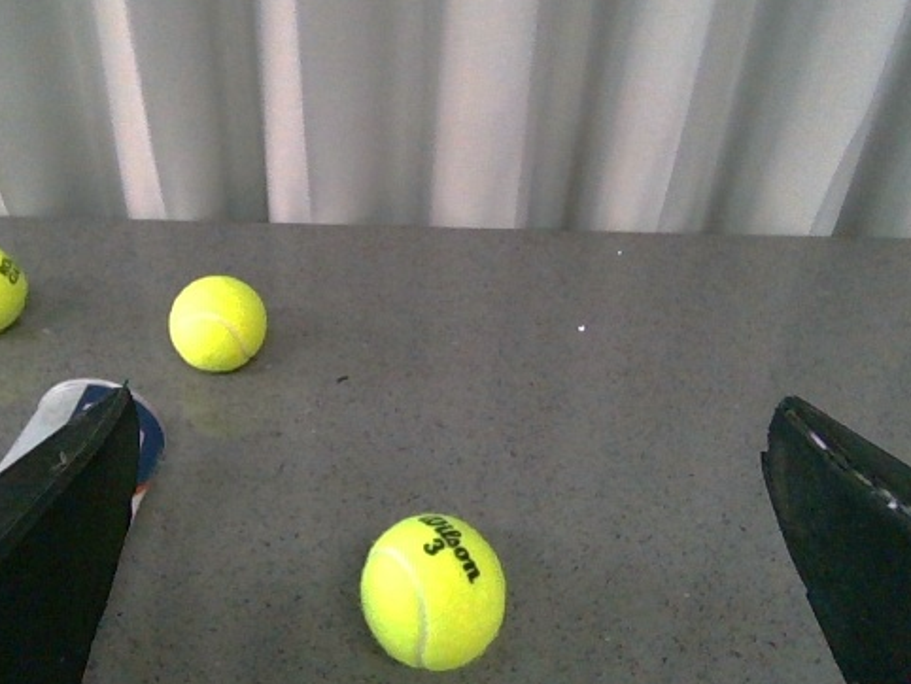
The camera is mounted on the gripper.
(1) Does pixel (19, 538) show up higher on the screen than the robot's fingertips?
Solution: no
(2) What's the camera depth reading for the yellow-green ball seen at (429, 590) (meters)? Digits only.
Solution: 0.326
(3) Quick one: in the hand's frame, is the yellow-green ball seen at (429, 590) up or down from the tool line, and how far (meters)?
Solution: down by 0.224
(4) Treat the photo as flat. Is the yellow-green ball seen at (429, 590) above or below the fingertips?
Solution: below
